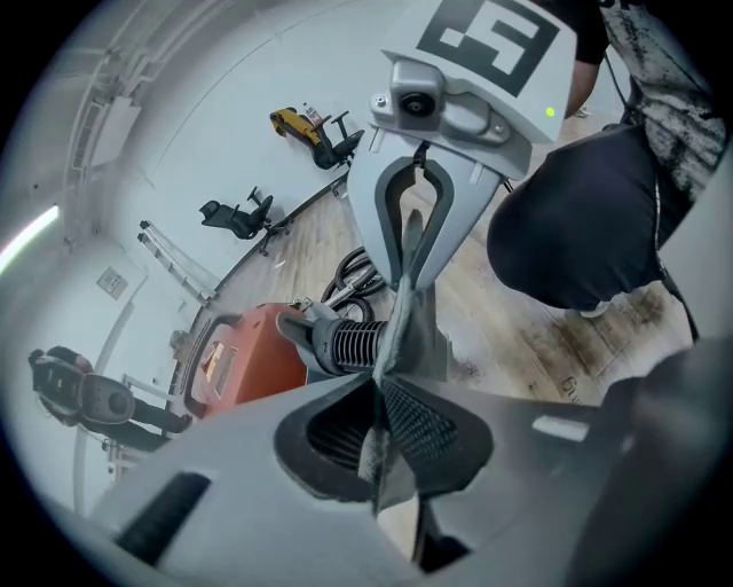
Which is further off, the surface at column 440, row 388 or the grey fabric dust bag at column 396, row 329? Tell me briefly.
Answer: The grey fabric dust bag at column 396, row 329 is more distant.
In this picture, how far from the camera is the surface at column 369, row 253? Tell me briefly.
Answer: About 0.123 metres from the camera.
What is the true 3D distance from the grey fabric dust bag at column 396, row 329 to the surface at column 282, row 193? Tell me briefly.
Answer: Close to 2.801 metres.
